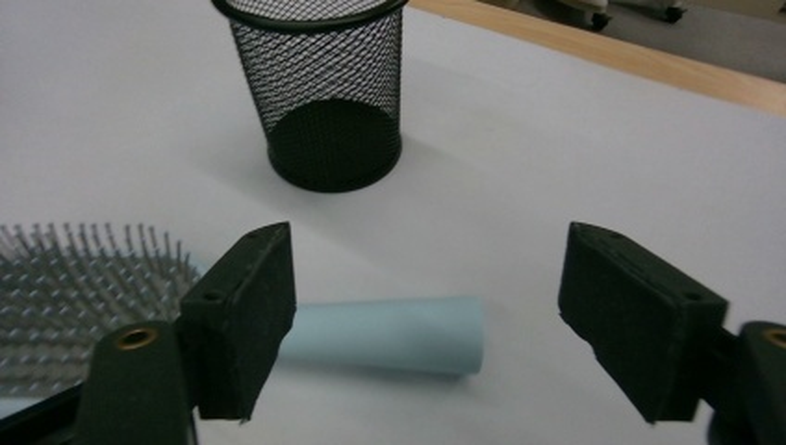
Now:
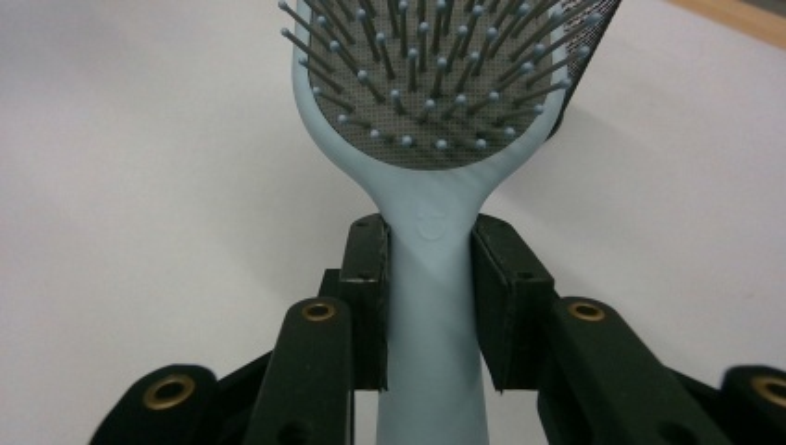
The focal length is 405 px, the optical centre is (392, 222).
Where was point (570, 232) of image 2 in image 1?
[398, 270]
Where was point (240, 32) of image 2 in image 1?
[75, 108]
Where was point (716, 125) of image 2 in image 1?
[552, 143]
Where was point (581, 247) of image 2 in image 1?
[408, 284]
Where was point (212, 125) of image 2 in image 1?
[23, 207]
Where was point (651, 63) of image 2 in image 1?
[492, 93]
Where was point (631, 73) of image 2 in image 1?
[472, 103]
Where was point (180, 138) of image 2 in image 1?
out of view
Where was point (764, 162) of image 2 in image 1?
[596, 173]
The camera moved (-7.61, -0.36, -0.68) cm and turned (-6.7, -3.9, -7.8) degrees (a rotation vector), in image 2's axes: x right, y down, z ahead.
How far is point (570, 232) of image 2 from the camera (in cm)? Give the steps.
Match in image 1: (398, 270)
Lens distortion: small
Without the rotation = (398, 270) rotated by (6.7, 3.9, 7.8) degrees = (422, 225)
Parallax in x = 422 - 570 = -148 px
Pixels from centre = 422 - 392 = 30 px
Depth = (focal length · move right - pixels from centre · move ahead) / parallax = (405 · (-7.61) - 30 · (-0.68)) / (-148) = (-3082.05 - (-20.4)) / (-148) = -3061.65 / (-148) = 20.7 cm
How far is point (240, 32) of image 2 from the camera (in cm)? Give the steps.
Match in image 1: (75, 108)
Lens distortion: small
Without the rotation = (75, 108) rotated by (6.7, 3.9, 7.8) degrees = (125, 21)
Parallax in x = 125 - 240 = -115 px
Pixels from centre = 125 - 392 = -267 px
Depth = (focal length · move right - pixels from centre · move ahead) / parallax = (405 · (-7.61) - (-267) · (-0.68)) / (-115) = (-3082.05 - 181.56) / (-115) = -3263.61 / (-115) = 28.4 cm
